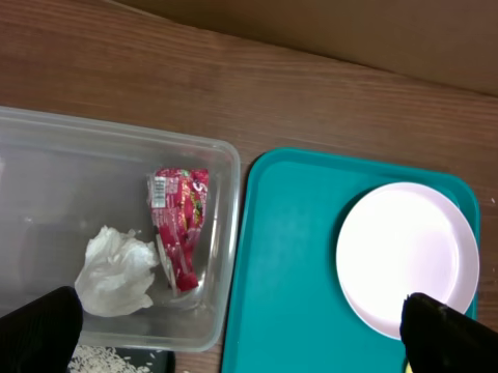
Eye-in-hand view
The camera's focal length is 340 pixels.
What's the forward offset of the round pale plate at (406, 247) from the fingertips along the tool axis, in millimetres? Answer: 280 millimetres
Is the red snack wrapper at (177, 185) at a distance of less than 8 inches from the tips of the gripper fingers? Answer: no
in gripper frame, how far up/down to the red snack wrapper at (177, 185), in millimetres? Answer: down 91 millimetres
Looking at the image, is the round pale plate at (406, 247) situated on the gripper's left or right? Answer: right
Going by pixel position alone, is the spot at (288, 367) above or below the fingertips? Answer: below
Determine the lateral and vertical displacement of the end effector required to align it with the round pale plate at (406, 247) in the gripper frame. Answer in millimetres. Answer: right 208 millimetres / down 184 millimetres
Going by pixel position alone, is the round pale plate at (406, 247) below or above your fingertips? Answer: above
